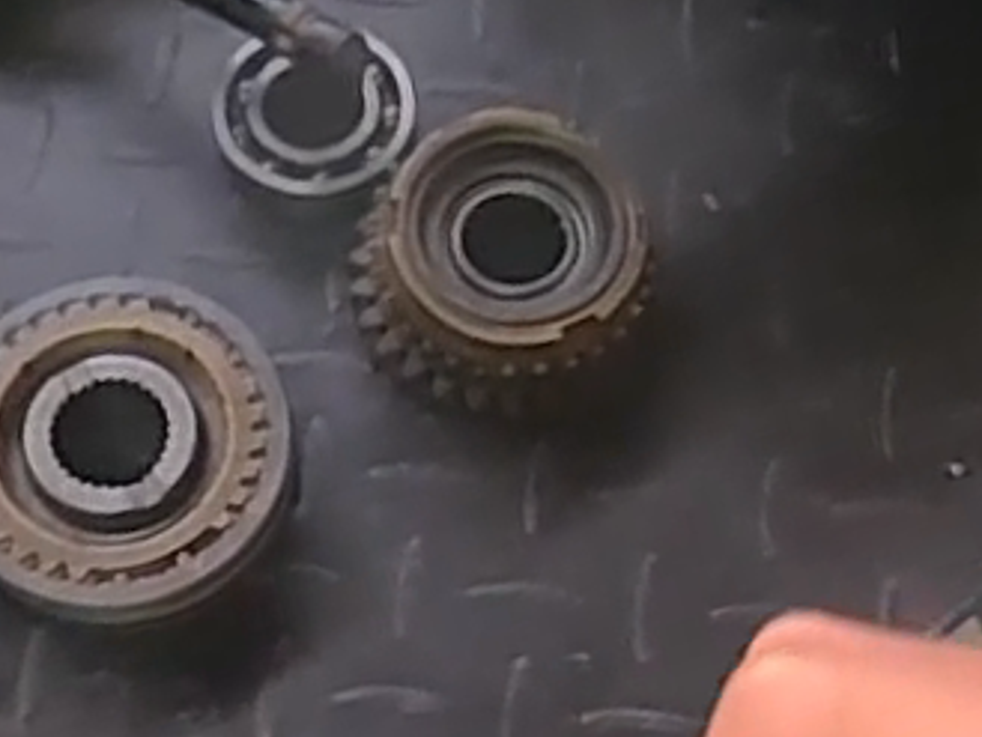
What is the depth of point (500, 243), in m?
0.39
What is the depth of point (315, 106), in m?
0.42
